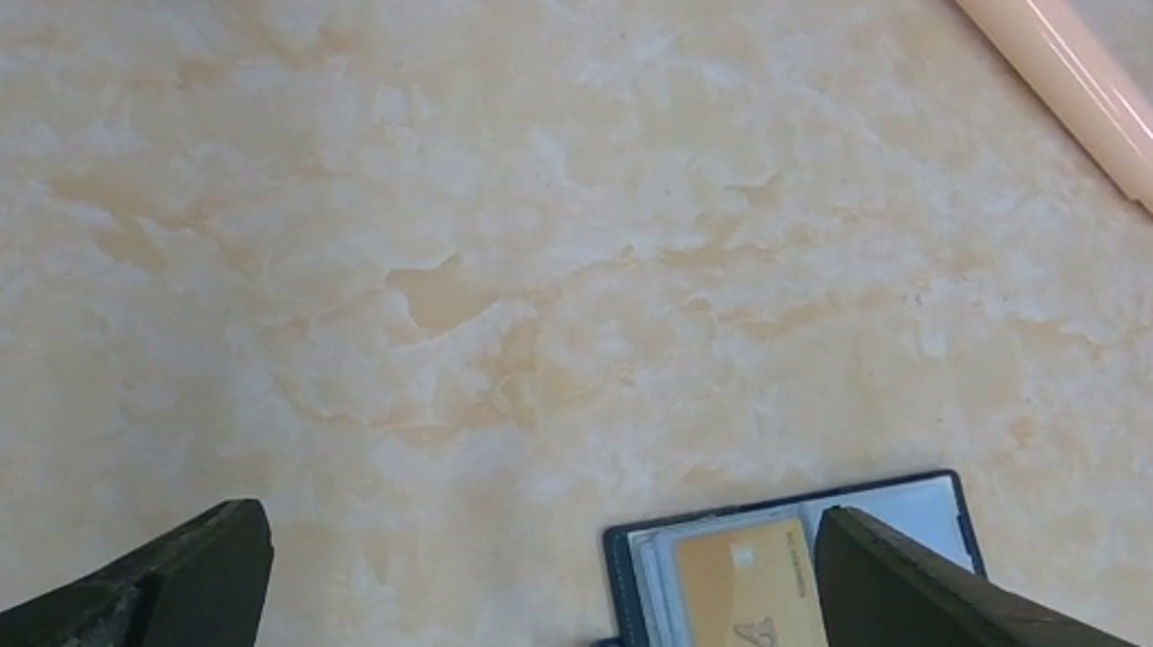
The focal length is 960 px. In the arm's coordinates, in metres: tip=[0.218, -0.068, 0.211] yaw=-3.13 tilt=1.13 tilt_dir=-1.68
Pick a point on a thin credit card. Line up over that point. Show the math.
Thin credit card: pixel (743, 568)
Spot straight below the gripper: (396, 597)
Error right in the image ≈ 0.128 m
Error up in the image ≈ 0.012 m
Image right, in the arm's axes = (cos(yaw), sin(yaw)) = (cos(-3.13), sin(-3.13)) = (-1.000, -0.012)
Image up, in the arm's axes = (-sin(yaw), cos(yaw)) = (0.012, -1.000)
Move = error right × image right + error up × image up = 0.128 × (-1.000, -0.012) + 0.012 × (0.012, -1.000) = (-0.128, -0.014) m
Target = tip + move = (0.218, -0.068) + (-0.128, -0.014) = (0.090, -0.082) m
Length of the move = √((-0.128)² + (-0.014)²) = 0.129 m
Lined up to begin with (within 0.02 m)? 0.129 ≥ 0.02, so no
